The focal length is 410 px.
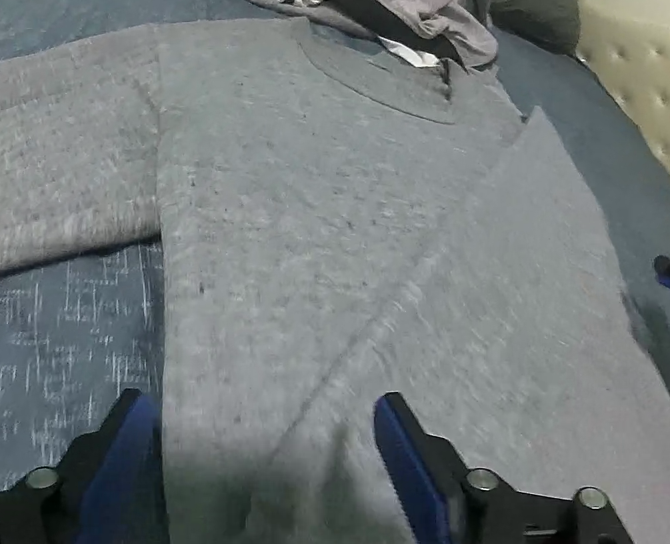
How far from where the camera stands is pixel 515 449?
201mm

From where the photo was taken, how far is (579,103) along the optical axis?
69.9 cm

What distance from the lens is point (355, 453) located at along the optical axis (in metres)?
0.16

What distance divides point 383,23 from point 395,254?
1.082ft

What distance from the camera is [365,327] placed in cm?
19.4

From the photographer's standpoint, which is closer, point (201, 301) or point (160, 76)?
point (201, 301)

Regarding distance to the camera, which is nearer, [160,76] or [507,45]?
[160,76]

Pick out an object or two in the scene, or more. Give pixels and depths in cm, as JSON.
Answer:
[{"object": "grey sweater", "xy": [325, 203], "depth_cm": 22.3}]

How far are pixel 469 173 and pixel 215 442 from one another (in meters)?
0.28

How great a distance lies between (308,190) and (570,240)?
0.866ft

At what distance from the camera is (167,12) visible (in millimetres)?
305

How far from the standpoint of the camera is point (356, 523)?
14.5 cm

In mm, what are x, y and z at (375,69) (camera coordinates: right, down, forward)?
(45, -191, 360)

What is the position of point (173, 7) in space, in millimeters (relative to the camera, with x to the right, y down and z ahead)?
(-141, -258, 315)

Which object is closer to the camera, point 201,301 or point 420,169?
point 201,301

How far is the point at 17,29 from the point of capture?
22.8cm

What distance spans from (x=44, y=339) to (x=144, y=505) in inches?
3.03

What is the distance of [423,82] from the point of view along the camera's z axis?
39.1 cm
